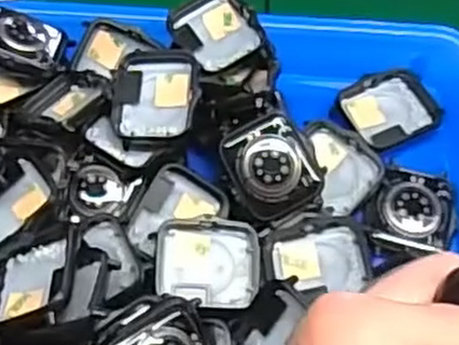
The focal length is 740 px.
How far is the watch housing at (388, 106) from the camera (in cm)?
36.0
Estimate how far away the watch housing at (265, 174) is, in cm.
32.5
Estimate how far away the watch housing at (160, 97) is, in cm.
33.5
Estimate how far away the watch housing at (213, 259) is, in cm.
31.1
